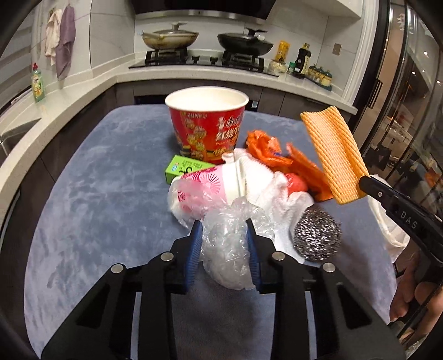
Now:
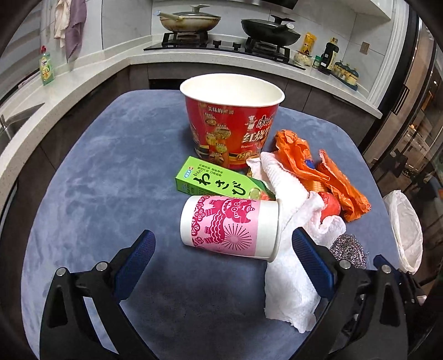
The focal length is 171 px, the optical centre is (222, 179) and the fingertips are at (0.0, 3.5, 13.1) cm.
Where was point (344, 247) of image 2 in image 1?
[314, 218]
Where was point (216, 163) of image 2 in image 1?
[197, 159]
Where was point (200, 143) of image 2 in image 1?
[183, 144]
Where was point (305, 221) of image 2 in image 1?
[272, 195]
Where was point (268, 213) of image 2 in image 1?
[240, 194]
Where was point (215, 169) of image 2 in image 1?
[196, 163]
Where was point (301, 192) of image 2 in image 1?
[268, 175]
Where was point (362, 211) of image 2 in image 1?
[331, 189]
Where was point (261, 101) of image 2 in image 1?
[228, 105]
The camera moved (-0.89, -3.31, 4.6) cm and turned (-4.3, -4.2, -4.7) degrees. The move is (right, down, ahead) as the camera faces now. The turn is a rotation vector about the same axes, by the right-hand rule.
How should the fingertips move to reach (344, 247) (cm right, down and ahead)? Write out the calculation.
Same point in image 1: (314, 218)
Lens distortion: too large to triangulate
Depth by eye ≈ 15.4 cm
Right of the camera ≈ 14.7 cm
Down from the camera ≈ 8.1 cm
Offset = (right, down, depth) − fingertips = (14.7, 8.1, 15.4) − (0.0, 3.5, 13.1) = (14.7, 4.6, 2.3) cm
Between the fingers? no
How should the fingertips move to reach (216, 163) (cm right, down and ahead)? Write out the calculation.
Same point in image 1: (197, 159)
Lens distortion: small
Corrected for the turn = (197, 159) rotated by (4.3, 4.2, 4.7) degrees = (212, 145)
Disparity in y = 145 − 163 = -18 px
Pixels from centre = 145 − 179 = -34 px
Depth = (focal length × move down − pixels from centre × move ahead) / disparity = (171 × (-3.31) − (-34) × 4.6) / (-18) = (-566.01 − (-156.4)) / (-18) = -409.61 / (-18) = 22.8 cm
Right of the camera = (x − centre x) × depth / focal length = (216 − 222) × 22.8 / 171 = -0.8 cm
Down from the camera = (y − centre y) × depth / focal length = (163 − 179) × 22.8 / 171 = -2.1 cm
Offset = (right, down, depth) − fingertips = (-0.8, -2.1, 22.8) − (0.0, 3.5, 13.1) = (-0.8, -5.6, 9.7) cm
Between the fingers? no
